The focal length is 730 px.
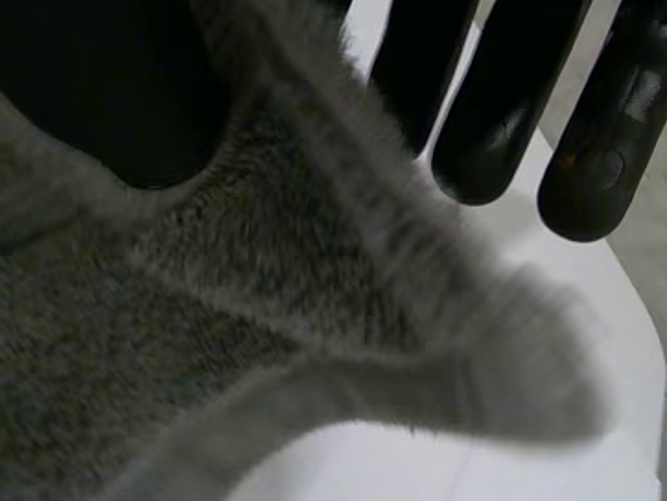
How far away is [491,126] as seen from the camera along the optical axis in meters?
0.123

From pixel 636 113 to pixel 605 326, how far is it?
0.370 meters

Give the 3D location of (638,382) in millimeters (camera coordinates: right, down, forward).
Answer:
(192, 83, 453)

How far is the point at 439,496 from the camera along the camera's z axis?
0.240m

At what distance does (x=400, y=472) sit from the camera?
9.08 inches

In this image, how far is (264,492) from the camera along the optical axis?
0.615 ft

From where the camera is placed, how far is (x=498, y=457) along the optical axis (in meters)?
0.279

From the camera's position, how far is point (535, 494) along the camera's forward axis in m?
0.287

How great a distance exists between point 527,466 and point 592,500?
0.055 m

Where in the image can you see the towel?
(54, 393)

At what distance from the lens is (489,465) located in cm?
27.2

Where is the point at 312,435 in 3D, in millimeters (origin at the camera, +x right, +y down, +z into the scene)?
(-6, 52, 208)

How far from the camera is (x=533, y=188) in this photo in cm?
46.1
